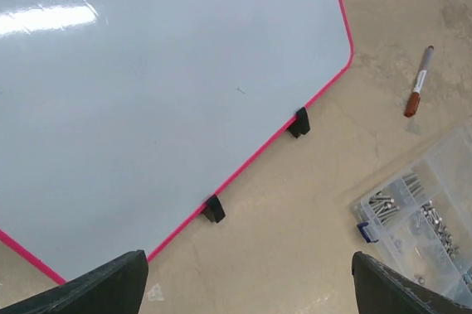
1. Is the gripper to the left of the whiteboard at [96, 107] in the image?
Nope
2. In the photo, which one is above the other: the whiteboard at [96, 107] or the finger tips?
The whiteboard at [96, 107]
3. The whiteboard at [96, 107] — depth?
269 mm
